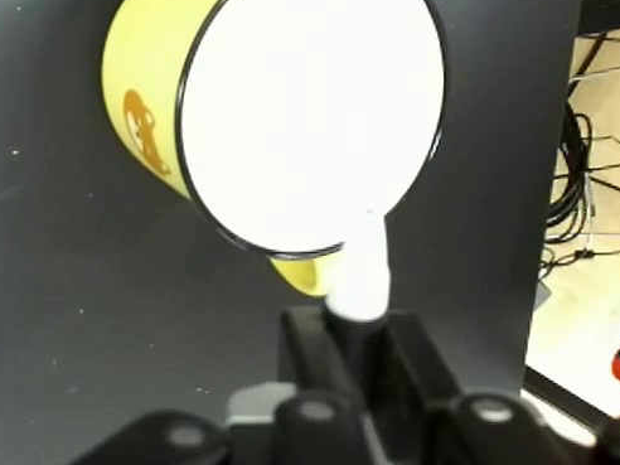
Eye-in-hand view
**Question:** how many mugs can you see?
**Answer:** just one

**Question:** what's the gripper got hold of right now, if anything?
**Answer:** it's holding a white stick-like object.

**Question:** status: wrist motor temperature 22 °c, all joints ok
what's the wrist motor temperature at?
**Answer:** the wrist motor is at 22 °c.

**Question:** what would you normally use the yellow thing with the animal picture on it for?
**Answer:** drinking from

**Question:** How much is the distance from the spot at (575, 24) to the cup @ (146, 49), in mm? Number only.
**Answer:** 229

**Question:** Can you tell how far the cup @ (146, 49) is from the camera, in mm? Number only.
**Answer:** 287

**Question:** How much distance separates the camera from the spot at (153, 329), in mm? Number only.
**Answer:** 376

